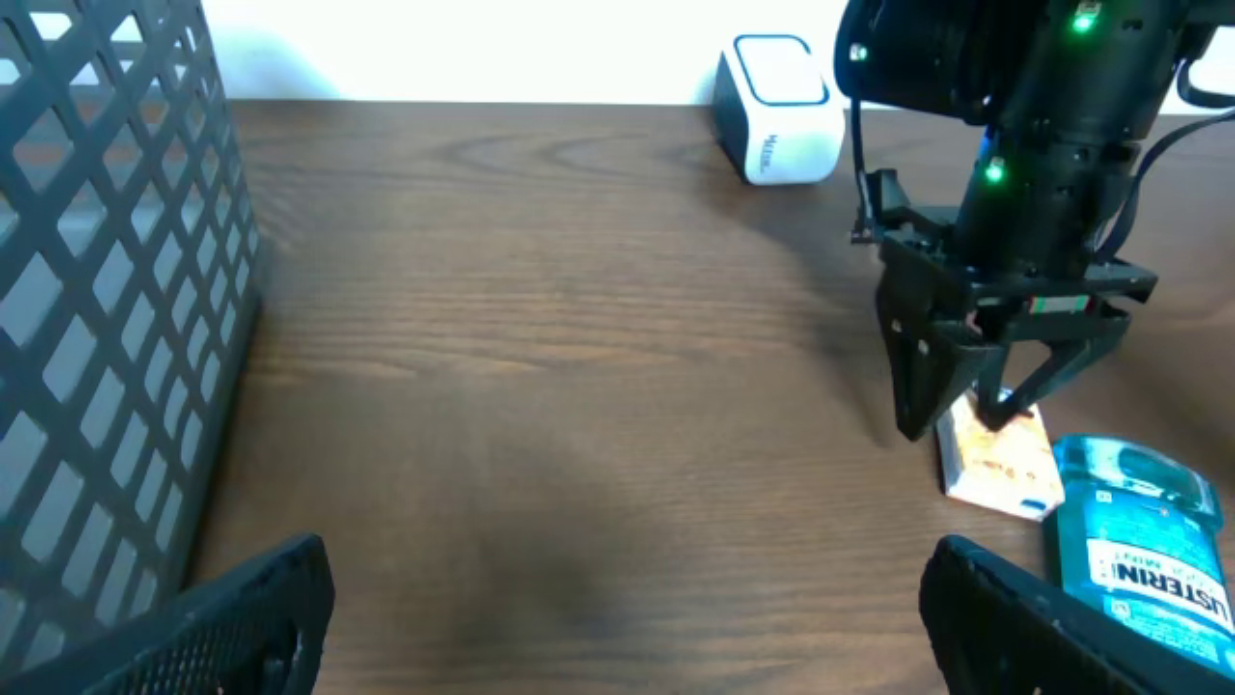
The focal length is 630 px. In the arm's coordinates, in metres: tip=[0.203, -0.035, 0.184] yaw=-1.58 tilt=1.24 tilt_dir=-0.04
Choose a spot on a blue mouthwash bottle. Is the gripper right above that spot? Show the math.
Blue mouthwash bottle: at (1139, 562)
Going straight down, the gripper lands: below the picture
Gap right in the picture ≈ 0.253 m
Gap up in the picture ≈ 0.089 m
Picture right, in the arm's axes = (cos(yaw), sin(yaw)) = (cos(-1.58), sin(-1.58)) = (-0.009, -1.000)
Picture up, in the arm's axes = (-sin(yaw), cos(yaw)) = (1.000, -0.009)
Move = gap right × picture right + gap up × picture up = 0.253 × (-0.009, -1.000) + 0.089 × (1.000, -0.009) = (0.087, -0.254) m
Target = tip + move = (0.203, -0.035) + (0.087, -0.254) = (0.290, -0.289) m
Distance to move = √(0.087² + (-0.254)²) = 0.268 m
Lined up (within 0.02 m)? 0.268 ≥ 0.02, so no
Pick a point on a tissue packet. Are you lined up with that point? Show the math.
Tissue packet: at (1008, 464)
Going straight down, the gripper lands: below the picture
Gap right in the picture ≈ 0.220 m
Gap up in the picture ≈ 0.146 m
Picture right, in the arm's axes = (cos(yaw), sin(yaw)) = (cos(-1.58), sin(-1.58)) = (-0.009, -1.000)
Picture up, in the arm's axes = (-sin(yaw), cos(yaw)) = (1.000, -0.009)
Move = gap right × picture right + gap up × picture up = 0.220 × (-0.009, -1.000) + 0.146 × (1.000, -0.009) = (0.144, -0.221) m
Target = tip + move = (0.203, -0.035) + (0.144, -0.221) = (0.347, -0.256) m
Distance to move = √(0.144² + (-0.221)²) = 0.264 m
Lined up (within 0.02 m)? 0.264 ≥ 0.02, so no
